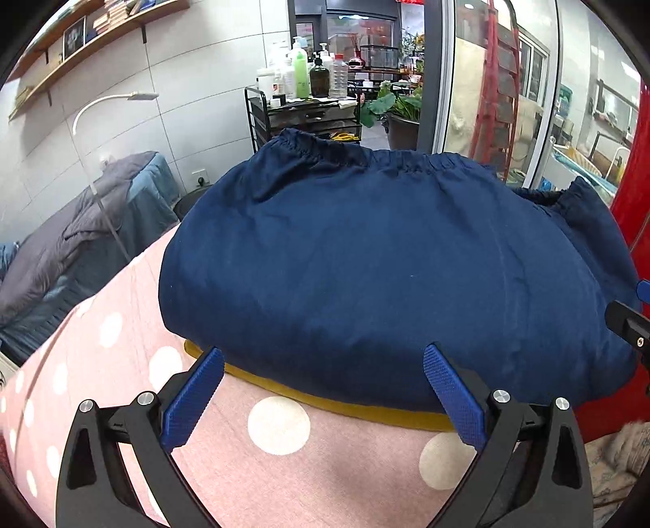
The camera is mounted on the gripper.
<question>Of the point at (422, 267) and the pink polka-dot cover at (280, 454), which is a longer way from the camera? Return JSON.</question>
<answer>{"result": "pink polka-dot cover at (280, 454)"}</answer>
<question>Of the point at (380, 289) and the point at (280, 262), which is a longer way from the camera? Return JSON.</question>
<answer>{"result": "point at (280, 262)"}</answer>
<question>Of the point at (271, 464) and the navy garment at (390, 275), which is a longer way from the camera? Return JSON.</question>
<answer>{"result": "point at (271, 464)"}</answer>
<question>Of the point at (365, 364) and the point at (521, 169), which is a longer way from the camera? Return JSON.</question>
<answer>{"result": "point at (521, 169)"}</answer>
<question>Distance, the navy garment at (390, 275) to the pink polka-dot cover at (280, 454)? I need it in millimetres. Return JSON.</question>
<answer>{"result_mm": 226}</answer>
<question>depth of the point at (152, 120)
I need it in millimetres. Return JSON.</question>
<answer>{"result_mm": 916}</answer>
